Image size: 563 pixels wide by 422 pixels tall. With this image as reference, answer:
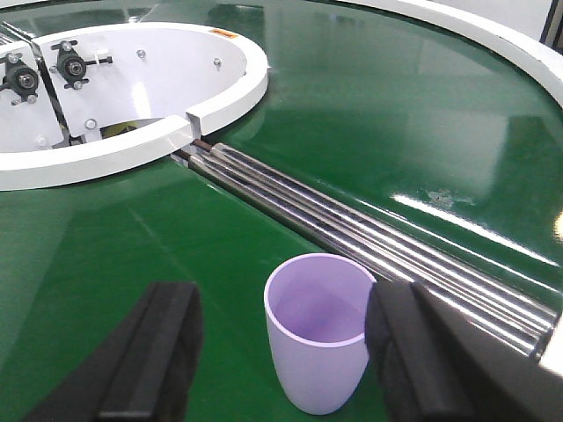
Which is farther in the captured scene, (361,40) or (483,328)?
(361,40)

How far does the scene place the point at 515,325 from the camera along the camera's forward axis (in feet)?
1.26

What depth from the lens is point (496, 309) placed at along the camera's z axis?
39.8 centimetres

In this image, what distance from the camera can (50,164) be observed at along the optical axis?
21.15 inches

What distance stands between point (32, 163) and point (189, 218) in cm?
21.1

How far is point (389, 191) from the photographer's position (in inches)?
21.33

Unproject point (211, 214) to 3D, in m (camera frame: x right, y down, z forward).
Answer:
(-0.081, 0.023, 0.512)

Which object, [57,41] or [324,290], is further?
[57,41]

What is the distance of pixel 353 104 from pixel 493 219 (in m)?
0.33

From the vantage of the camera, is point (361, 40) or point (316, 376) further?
point (361, 40)

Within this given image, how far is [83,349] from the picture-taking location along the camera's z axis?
37.2cm

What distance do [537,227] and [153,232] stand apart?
426 millimetres

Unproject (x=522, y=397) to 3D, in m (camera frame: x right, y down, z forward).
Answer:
(0.037, 0.031, 0.066)

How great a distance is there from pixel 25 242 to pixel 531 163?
2.065 feet

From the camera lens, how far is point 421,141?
0.64 metres

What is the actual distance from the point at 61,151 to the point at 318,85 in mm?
457

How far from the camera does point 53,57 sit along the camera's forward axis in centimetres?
93.8

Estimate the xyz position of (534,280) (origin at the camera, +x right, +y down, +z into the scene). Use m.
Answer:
(0.246, 0.082, 0.424)

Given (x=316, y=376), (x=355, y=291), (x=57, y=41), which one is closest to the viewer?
(x=316, y=376)

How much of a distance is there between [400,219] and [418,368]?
1.416 ft

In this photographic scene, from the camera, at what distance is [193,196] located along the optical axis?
54.2 cm

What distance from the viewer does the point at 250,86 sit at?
0.71 metres

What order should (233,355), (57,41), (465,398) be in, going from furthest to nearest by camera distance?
1. (57,41)
2. (233,355)
3. (465,398)
